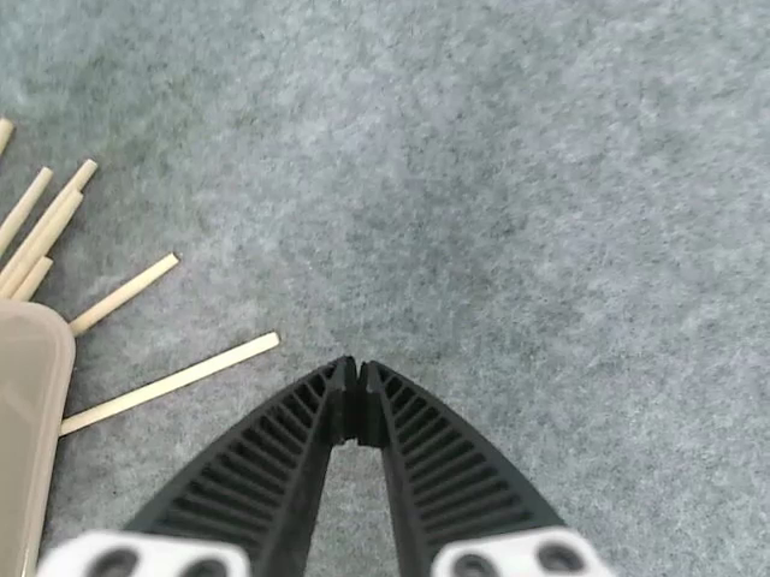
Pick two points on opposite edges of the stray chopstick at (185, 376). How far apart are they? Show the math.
Real size: about 9.0 cm
Edge pixels: (60, 429), (278, 338)
Size in pixels = sqrt((278 - 60)^2 + (429 - 338)^2) = 236 px
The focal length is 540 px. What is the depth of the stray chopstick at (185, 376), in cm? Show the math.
Depth = focal length * real size / size in pixels = 540 * 9.0 / 236 = 20.6 cm
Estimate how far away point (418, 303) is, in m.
0.202
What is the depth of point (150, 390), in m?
0.206
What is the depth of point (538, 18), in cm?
21.0
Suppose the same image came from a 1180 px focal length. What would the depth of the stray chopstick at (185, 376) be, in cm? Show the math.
Depth = focal length * real size / size in pixels = 1180 * 9.0 / 236 = 45.0 cm
